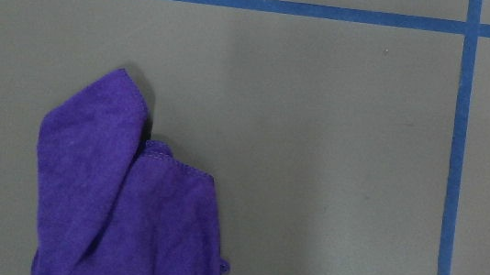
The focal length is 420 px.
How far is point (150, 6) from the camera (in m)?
0.34
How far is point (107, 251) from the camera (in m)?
0.28
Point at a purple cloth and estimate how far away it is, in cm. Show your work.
Position in the image: (129, 237)
Edge pixels: (38, 192), (214, 192)
Apparent span = 214 - 38 = 176 px
Actual span ≈ 12.5 cm
Distance = focal length · actual span / apparent span = 420 · 12.5 / 176 = 29.8 cm
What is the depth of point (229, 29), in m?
0.34
